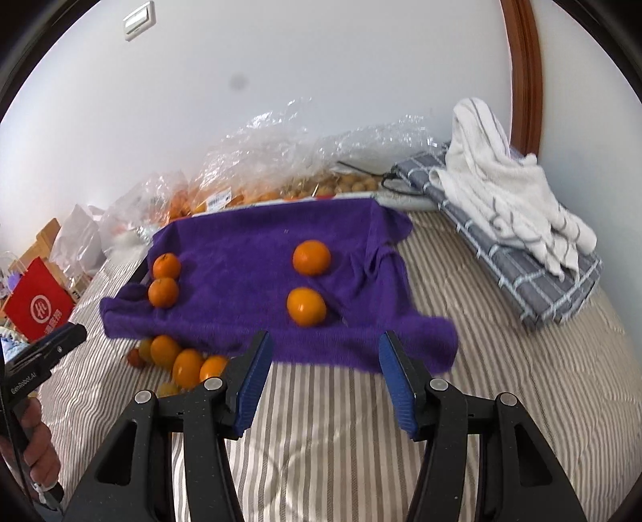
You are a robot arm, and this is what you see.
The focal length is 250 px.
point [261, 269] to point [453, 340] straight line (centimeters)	21.6
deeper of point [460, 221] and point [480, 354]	point [460, 221]
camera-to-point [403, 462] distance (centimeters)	12.6
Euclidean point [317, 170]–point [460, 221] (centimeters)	23.4
